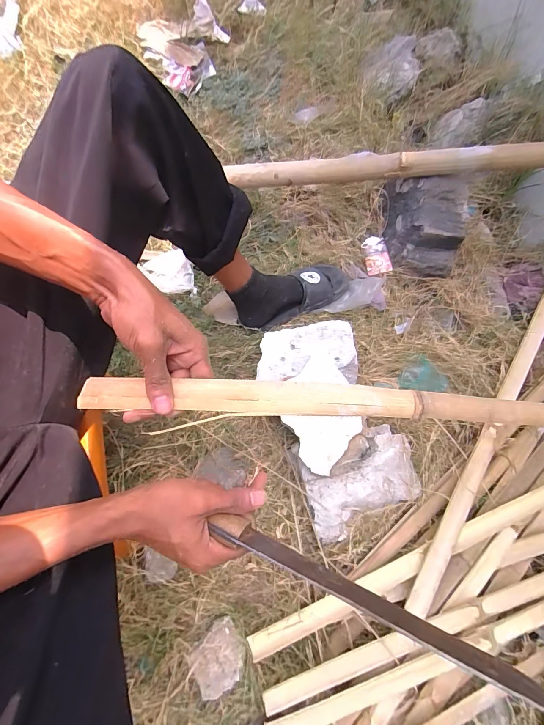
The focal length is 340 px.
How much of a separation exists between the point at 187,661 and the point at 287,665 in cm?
15.3

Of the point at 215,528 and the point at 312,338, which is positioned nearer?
the point at 215,528

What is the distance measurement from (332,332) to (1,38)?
5.083 ft

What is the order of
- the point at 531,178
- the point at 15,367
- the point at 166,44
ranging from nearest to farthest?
1. the point at 15,367
2. the point at 531,178
3. the point at 166,44

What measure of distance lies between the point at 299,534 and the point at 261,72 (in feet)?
4.235

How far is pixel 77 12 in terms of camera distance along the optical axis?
3.646 ft

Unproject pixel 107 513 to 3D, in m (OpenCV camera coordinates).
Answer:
(-0.133, 0.123, 0.272)

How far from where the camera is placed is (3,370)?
12.80 inches

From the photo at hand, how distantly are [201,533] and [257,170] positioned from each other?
70.5 centimetres

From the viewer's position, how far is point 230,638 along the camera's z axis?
52.0 centimetres

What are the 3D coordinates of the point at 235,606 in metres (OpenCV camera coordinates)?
(-0.060, 0.403, 0.553)

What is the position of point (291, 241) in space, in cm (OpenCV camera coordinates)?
(4.7, -29.1, 80.6)

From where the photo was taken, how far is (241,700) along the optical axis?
1.660 ft

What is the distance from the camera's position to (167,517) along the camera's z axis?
272 mm

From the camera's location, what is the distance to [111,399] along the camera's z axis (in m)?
0.281

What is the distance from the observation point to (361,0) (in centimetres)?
116.5

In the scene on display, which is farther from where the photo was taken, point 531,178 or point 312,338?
point 531,178

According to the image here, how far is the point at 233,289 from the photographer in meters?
0.642

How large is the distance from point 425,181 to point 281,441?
61.8cm

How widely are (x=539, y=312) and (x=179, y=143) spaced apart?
0.761 metres

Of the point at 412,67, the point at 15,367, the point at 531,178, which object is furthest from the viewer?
the point at 412,67

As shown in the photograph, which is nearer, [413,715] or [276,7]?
[413,715]

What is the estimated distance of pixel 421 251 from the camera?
0.726 metres
